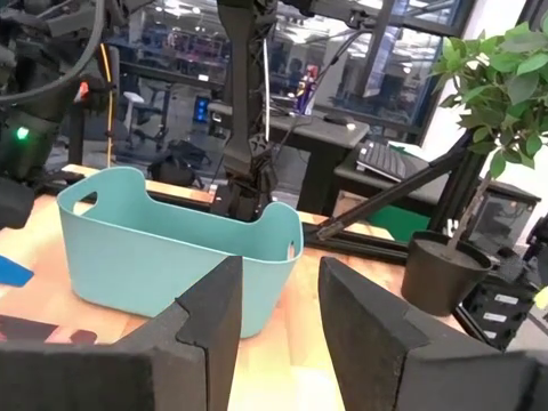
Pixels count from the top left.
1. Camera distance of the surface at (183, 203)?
69.9 centimetres
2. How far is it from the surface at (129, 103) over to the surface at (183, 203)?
258.2 centimetres
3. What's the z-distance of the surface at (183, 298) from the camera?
7.5 centimetres
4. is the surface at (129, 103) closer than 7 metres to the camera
Yep
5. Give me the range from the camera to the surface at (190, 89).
325.3 centimetres
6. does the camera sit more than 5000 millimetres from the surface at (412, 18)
Nope
